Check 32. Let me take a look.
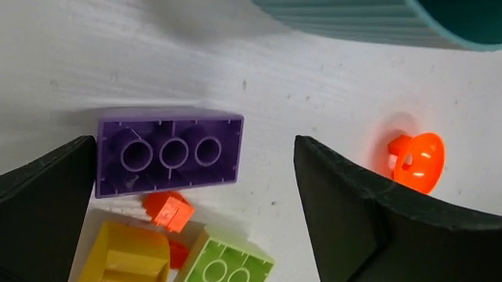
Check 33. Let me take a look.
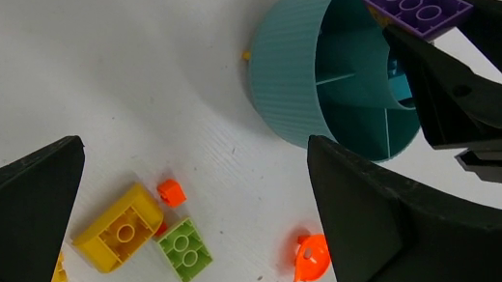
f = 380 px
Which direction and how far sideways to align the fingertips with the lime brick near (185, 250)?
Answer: 1.2 centimeters to the left
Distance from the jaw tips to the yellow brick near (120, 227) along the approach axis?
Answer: 1.8 centimeters
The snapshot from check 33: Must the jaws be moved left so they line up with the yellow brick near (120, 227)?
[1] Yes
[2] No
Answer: [1]
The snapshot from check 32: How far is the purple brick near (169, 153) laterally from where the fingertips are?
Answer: 1.0 centimeters to the left
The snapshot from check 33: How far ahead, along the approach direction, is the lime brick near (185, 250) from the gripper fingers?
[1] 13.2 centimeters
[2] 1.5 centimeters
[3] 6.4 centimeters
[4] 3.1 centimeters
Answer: [2]
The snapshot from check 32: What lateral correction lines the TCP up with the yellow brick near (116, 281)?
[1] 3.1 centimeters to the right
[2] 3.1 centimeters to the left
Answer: [2]
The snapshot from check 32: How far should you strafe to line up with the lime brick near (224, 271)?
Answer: 1.4 centimeters to the right
